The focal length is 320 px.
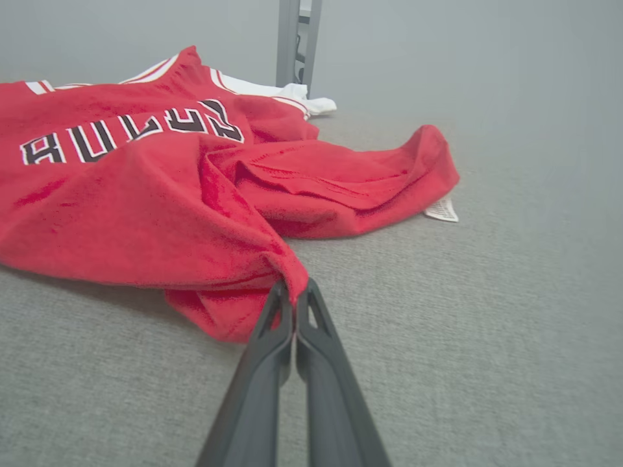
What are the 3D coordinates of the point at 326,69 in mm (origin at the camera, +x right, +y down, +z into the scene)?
(27, -311, 633)

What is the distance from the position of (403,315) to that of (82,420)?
15.0 cm

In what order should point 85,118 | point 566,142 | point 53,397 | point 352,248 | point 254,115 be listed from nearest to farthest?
1. point 53,397
2. point 352,248
3. point 85,118
4. point 254,115
5. point 566,142

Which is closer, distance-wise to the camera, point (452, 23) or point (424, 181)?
point (424, 181)

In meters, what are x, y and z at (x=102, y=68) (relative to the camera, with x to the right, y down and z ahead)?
(-0.421, -0.333, 0.630)

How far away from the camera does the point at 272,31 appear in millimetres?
589

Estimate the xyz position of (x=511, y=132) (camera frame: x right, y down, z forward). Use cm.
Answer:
(39.1, -19.7, 66.4)

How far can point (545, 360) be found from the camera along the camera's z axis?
162 millimetres

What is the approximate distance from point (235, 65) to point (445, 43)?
379 mm

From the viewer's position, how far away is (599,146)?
0.66 meters

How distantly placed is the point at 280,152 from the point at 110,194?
0.10 meters

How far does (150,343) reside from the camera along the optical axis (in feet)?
0.44

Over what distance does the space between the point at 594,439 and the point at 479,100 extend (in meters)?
0.63

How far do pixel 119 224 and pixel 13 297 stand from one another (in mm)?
65

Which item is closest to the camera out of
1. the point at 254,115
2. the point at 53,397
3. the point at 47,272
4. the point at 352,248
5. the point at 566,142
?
the point at 53,397

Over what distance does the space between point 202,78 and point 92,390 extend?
31.1cm

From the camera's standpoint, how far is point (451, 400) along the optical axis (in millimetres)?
140

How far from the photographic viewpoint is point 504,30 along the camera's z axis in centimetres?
56.1

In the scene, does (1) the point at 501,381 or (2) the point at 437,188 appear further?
(2) the point at 437,188

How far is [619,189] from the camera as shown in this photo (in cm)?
70.4

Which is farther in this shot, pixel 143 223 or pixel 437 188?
pixel 437 188

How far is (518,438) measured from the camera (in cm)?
13.3

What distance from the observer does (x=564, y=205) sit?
28.7 centimetres
